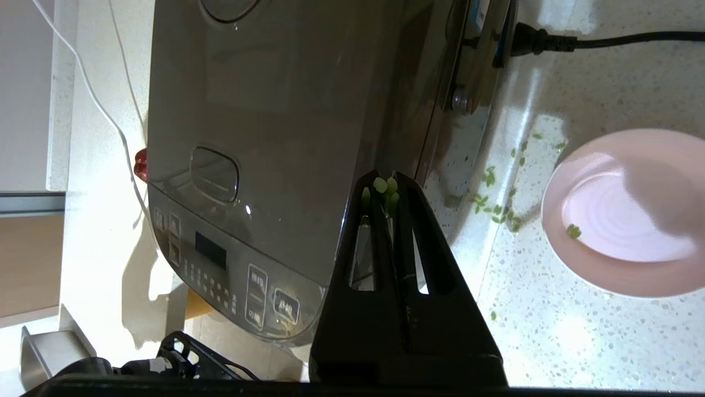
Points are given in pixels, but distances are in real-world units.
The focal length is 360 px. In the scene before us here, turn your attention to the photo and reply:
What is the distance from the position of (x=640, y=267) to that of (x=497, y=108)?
17.9 centimetres

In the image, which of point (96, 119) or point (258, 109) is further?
point (96, 119)

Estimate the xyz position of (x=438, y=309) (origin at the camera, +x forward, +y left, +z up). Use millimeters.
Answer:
(78, -19, -24)

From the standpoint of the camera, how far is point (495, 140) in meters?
0.34

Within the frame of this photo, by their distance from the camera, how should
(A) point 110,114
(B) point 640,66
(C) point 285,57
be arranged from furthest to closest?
(A) point 110,114
(B) point 640,66
(C) point 285,57

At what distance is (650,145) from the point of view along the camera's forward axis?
0.27 metres

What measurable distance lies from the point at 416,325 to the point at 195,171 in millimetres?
225

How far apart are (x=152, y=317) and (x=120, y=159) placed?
325mm

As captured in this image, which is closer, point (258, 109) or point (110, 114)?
point (258, 109)

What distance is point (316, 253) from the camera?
197 millimetres

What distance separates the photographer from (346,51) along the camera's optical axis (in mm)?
163

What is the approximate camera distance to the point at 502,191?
0.34 meters

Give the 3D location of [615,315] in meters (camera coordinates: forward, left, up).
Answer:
(0.298, -0.223, -0.098)

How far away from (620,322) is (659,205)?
102 millimetres

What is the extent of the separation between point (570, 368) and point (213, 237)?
1.075ft

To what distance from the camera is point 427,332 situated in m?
0.07

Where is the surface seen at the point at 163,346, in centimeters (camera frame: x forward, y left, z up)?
(62.7, 33.5, -26.0)

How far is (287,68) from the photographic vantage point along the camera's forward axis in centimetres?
18.3

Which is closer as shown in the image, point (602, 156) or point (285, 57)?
point (285, 57)

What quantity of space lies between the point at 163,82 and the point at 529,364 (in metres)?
0.40

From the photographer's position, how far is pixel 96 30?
740 millimetres

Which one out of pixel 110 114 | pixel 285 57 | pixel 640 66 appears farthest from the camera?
pixel 110 114

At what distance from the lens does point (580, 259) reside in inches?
11.52
